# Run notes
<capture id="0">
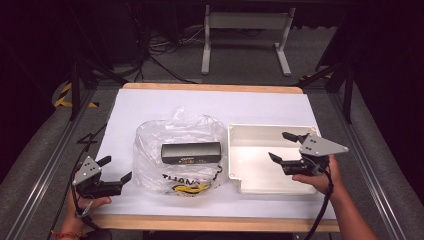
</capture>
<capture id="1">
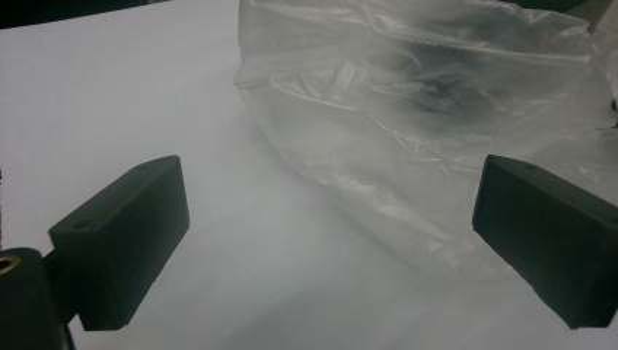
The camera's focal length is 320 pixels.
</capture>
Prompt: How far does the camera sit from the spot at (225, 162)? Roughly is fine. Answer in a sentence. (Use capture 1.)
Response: The camera sees the spot at (225, 162) at a depth of 0.17 meters.

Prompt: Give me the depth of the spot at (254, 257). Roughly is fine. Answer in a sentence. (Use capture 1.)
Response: The depth of the spot at (254, 257) is 0.13 meters.

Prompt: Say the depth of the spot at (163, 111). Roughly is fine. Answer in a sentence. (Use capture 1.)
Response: From where the picture was taken, the spot at (163, 111) is about 0.21 meters away.

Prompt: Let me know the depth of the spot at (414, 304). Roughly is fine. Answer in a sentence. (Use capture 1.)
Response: Looking through the camera, the spot at (414, 304) is about 0.12 meters away.

